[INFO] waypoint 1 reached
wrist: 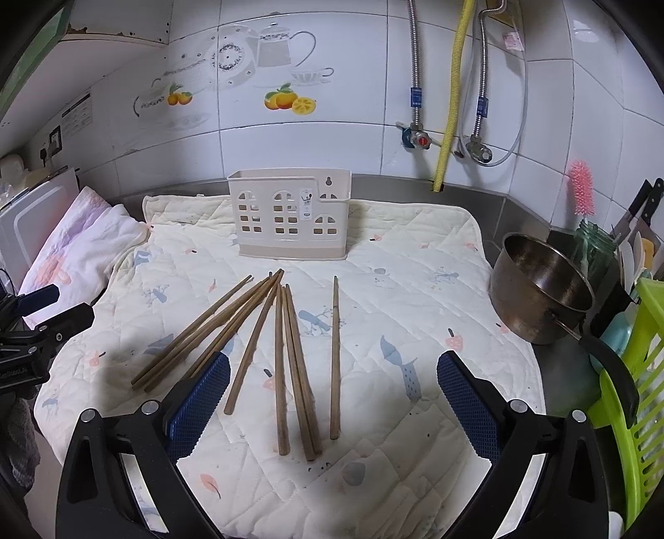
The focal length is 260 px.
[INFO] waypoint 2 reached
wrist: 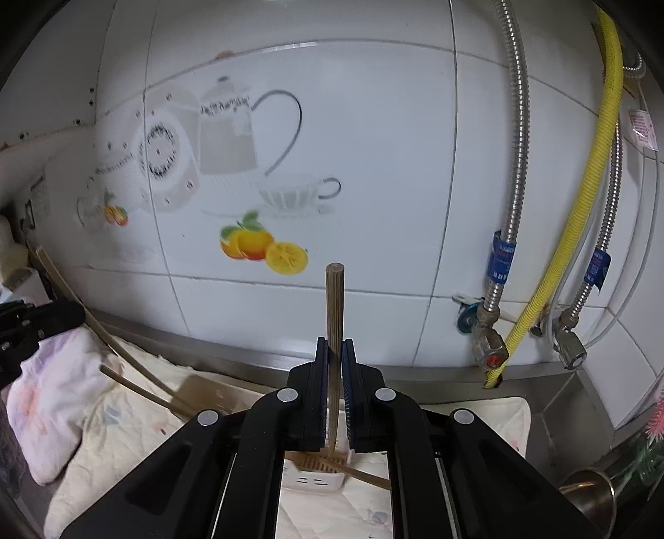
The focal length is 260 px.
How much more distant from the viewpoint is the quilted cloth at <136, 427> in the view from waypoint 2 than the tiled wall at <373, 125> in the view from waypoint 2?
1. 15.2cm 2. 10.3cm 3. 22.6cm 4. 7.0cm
2. 10.3cm
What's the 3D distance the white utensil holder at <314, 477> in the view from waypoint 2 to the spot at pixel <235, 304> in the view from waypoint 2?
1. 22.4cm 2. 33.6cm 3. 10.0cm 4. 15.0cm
1. 22.4cm
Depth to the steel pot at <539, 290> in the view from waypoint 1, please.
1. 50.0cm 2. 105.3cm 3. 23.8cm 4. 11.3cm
3. 23.8cm
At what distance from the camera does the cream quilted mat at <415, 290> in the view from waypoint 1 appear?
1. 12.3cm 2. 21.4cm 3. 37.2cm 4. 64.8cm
3. 37.2cm
